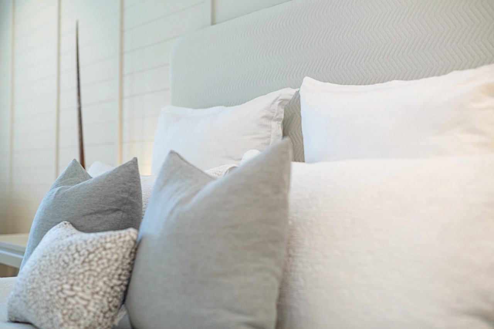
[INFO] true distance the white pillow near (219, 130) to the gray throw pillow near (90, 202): 74 centimetres
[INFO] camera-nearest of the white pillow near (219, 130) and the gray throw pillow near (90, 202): the gray throw pillow
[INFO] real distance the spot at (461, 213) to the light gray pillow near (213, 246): 59 centimetres
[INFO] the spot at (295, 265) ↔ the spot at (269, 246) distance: 13 centimetres
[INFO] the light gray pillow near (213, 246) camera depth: 139 centimetres
